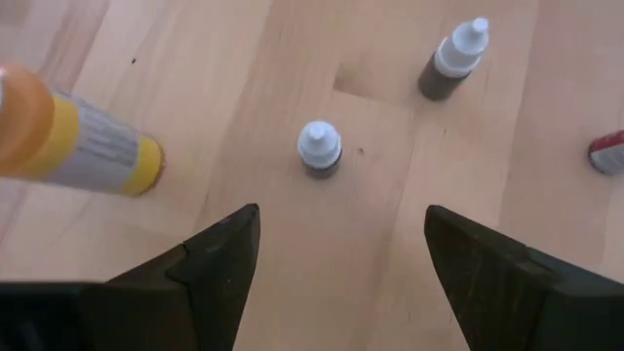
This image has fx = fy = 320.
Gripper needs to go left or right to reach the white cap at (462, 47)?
Right.
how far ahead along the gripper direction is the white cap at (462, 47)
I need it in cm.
3.6 centimetres.
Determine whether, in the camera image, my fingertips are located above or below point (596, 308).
Above.
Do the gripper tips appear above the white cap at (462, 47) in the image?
No.
